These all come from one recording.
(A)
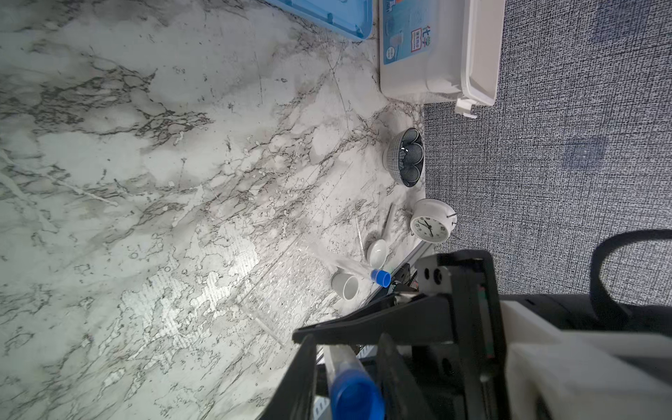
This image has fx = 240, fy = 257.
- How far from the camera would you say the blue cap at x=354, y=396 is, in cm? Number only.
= 7.3
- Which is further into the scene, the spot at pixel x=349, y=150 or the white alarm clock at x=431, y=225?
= white alarm clock at x=431, y=225
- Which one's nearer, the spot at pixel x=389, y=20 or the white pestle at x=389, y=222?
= spot at pixel x=389, y=20
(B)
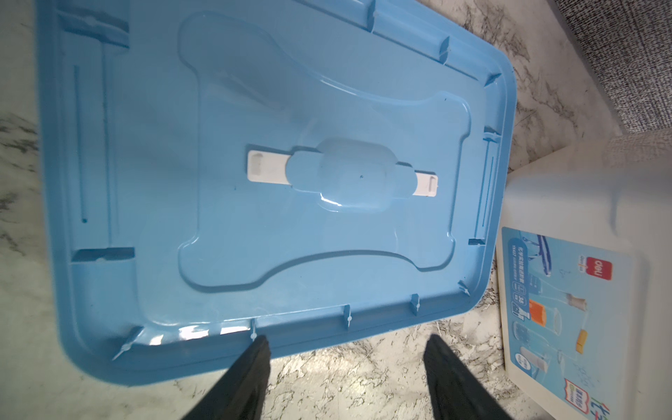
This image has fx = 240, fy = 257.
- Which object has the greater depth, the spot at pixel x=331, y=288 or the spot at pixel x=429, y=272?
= spot at pixel x=429, y=272
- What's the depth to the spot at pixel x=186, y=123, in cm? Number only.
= 13.5
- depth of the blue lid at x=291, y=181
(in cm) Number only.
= 16.4
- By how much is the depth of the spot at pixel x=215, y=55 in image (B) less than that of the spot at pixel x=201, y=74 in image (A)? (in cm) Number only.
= 10.6
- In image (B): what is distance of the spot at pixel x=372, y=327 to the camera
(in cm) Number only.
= 20.8
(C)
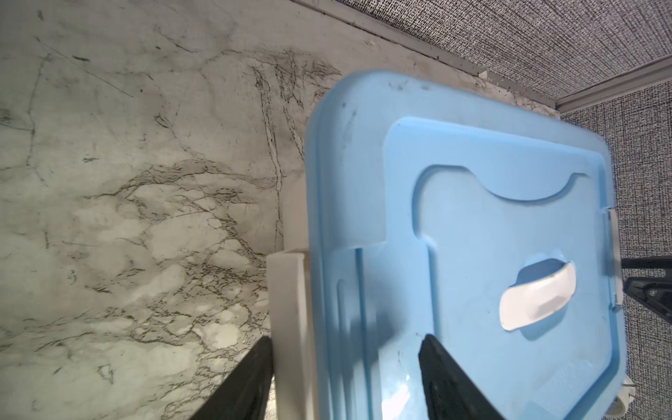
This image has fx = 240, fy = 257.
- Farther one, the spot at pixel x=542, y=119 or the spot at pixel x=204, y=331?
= spot at pixel x=204, y=331
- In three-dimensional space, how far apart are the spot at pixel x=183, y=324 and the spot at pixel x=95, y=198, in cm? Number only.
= 11.9
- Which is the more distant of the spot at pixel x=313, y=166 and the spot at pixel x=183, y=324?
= spot at pixel x=183, y=324
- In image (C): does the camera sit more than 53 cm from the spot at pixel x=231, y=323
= no
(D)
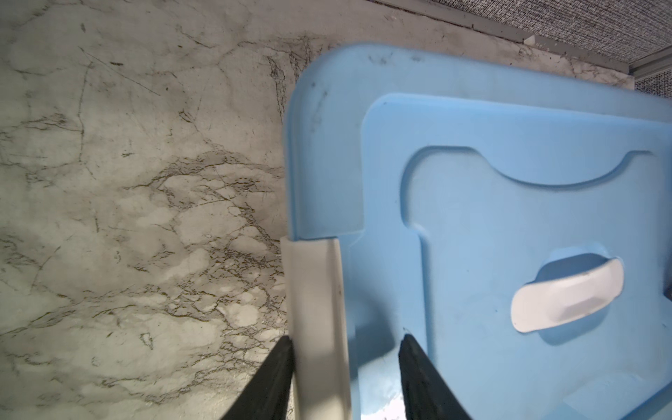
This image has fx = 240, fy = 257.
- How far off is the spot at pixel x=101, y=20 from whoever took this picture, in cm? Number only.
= 20.2
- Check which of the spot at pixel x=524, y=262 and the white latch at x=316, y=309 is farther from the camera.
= spot at pixel x=524, y=262
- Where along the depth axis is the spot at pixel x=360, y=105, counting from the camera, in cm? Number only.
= 8.8
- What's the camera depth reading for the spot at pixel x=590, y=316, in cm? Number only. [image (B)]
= 20.6
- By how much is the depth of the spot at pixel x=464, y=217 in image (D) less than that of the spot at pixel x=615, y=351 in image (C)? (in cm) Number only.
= 11.0
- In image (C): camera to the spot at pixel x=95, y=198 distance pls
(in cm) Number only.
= 18.4
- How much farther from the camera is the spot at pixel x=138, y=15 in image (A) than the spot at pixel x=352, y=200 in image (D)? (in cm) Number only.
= 11.6
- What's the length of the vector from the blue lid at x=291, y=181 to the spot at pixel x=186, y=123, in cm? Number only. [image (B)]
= 6.7
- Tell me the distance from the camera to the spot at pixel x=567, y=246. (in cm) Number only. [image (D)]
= 13.8
